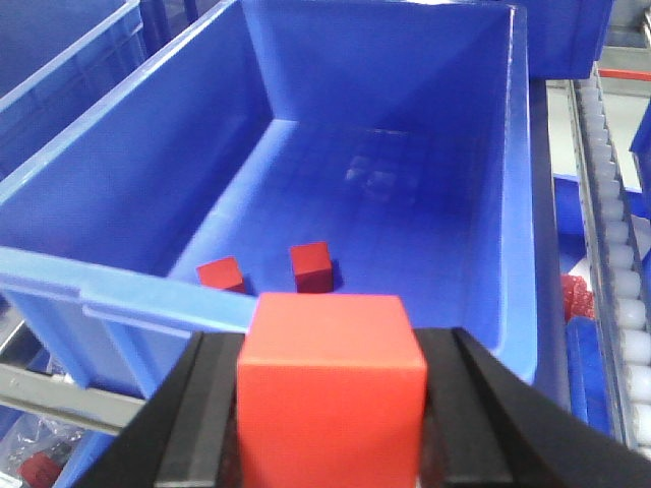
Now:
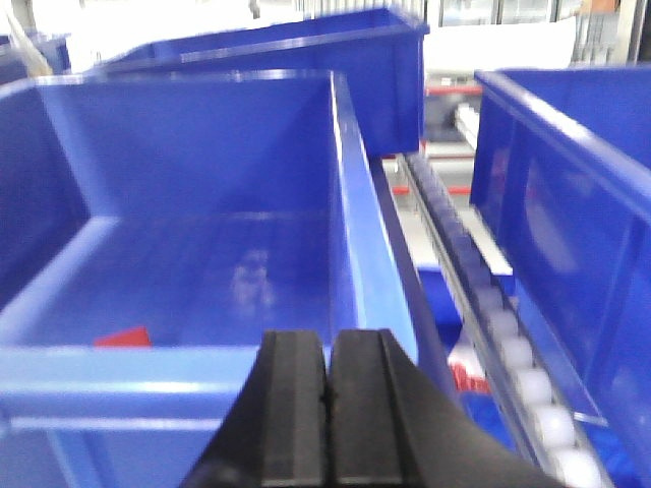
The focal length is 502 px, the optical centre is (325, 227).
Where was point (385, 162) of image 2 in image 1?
[549, 80]
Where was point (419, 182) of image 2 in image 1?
[582, 111]
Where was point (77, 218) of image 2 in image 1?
[263, 118]
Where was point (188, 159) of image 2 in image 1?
[359, 75]
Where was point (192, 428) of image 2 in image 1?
hidden
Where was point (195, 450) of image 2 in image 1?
hidden
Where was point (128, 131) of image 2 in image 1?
[311, 45]
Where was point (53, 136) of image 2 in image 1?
[248, 43]
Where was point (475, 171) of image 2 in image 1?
[645, 117]
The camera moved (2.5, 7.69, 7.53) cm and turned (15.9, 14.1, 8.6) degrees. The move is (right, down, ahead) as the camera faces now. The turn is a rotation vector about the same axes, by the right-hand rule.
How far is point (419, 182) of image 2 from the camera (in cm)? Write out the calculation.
Match in image 1: (582, 111)
Lens distortion: small
With the camera's turn undone = (582, 111) rotated by (-15.9, -14.1, -8.6) degrees = (428, 232)
Disparity in y = 232 − 182 = 50 px
Pixels from centre = 232 − 227 = 5 px
Depth = (focal length × move down − pixels from centre × move ahead) ÷ disparity = (502 × 7.69 − 5 × 7.53) ÷ 50 = (3860.38 − 37.65) ÷ 50 = 3822.73 ÷ 50 = 76.5 cm
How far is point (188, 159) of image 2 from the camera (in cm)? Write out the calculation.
Match in image 1: (359, 75)
Lens distortion: small
With the camera's turn undone = (359, 75) rotated by (-15.9, -14.1, -8.6) degrees = (223, 224)
Disparity in y = 224 − 159 = 65 px
Pixels from centre = 224 − 227 = -3 px
Depth = (focal length × move down − pixels from centre × move ahead) ÷ disparity = (502 × 7.69 − (-3) × 7.53) ÷ 65 = (3860.38 − (-22.59)) ÷ 65 = 3882.97 ÷ 65 = 59.7 cm
